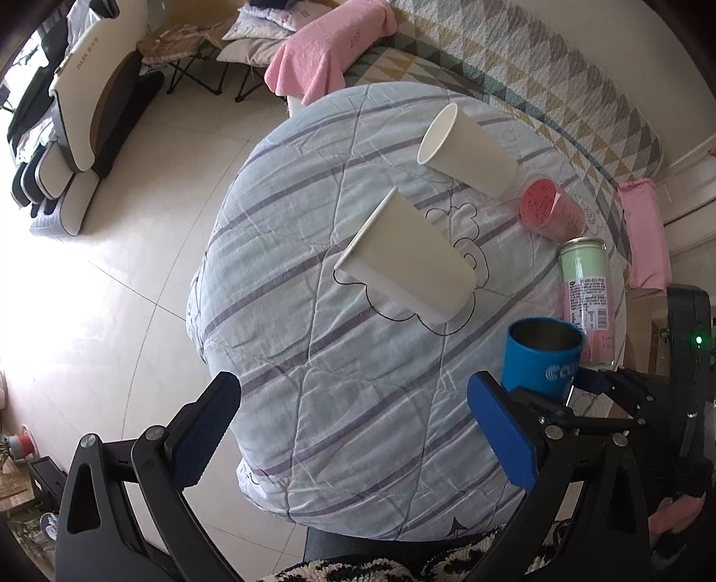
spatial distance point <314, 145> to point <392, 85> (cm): 15.7
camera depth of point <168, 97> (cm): 102.7
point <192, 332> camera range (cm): 26.5
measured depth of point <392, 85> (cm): 27.8
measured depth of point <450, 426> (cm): 20.9
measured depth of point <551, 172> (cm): 28.8
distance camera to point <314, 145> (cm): 24.1
